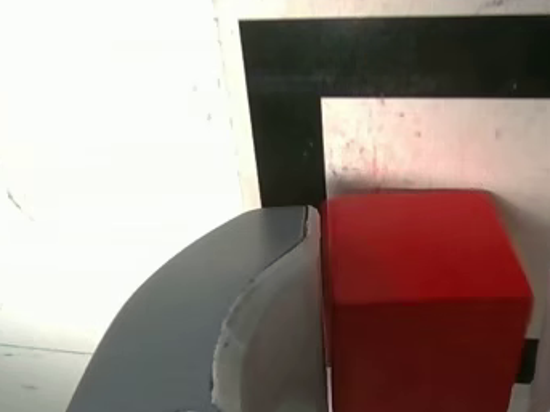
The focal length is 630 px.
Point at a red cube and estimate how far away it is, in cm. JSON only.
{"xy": [428, 303], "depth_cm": 11.8}
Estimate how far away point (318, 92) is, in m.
0.149
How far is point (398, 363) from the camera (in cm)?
12.5
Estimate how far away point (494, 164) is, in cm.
15.1
